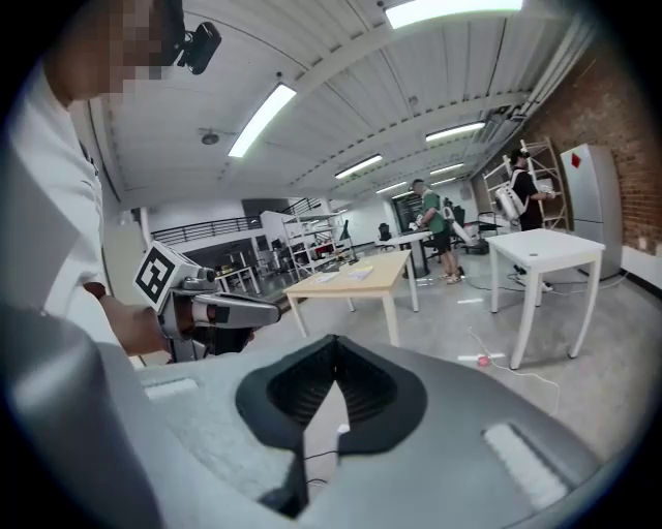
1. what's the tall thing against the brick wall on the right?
it's a silver-grey fridge.
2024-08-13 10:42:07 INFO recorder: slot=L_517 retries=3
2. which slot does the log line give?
the slot is L_517.
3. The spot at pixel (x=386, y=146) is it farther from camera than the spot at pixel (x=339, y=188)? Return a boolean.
False
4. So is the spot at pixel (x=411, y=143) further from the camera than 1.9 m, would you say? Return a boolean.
True
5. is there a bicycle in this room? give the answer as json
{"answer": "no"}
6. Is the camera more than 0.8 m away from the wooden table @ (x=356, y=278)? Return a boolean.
True
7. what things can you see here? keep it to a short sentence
there are a few tables, some people, shelving racks, a fridge, ceiling lights and a gripper.
